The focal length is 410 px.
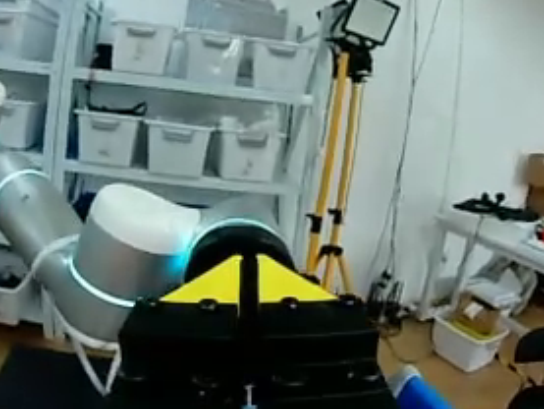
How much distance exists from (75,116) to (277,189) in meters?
1.016

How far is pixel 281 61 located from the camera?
1.799m

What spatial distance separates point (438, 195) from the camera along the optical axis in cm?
282.9

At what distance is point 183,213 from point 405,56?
2501 mm

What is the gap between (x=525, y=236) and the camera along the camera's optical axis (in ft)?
6.376

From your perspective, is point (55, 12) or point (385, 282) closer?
point (55, 12)

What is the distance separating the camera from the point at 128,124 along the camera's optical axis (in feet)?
5.430

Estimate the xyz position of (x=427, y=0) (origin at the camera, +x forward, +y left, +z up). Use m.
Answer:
(2.468, -1.102, 1.347)

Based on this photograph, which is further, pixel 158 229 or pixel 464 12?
pixel 464 12

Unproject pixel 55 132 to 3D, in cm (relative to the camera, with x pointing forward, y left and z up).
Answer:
(164.6, 96.0, 28.2)

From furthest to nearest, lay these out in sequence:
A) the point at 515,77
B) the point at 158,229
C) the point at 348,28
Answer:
the point at 515,77
the point at 348,28
the point at 158,229

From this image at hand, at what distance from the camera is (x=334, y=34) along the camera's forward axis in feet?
5.214

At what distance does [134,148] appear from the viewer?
1733 millimetres

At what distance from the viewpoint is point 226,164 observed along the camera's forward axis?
181.7cm

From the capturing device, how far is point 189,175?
178.4cm

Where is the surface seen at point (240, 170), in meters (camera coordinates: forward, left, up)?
(1.836, 0.139, 0.153)

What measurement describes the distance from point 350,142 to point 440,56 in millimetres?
1129

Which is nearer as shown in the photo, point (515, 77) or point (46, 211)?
point (46, 211)

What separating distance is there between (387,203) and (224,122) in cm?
141.8

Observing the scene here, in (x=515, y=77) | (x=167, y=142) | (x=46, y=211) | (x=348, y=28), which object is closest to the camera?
(x=46, y=211)

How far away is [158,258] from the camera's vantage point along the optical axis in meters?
0.373

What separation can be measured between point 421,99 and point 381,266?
1175 millimetres

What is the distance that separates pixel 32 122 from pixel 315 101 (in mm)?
1351
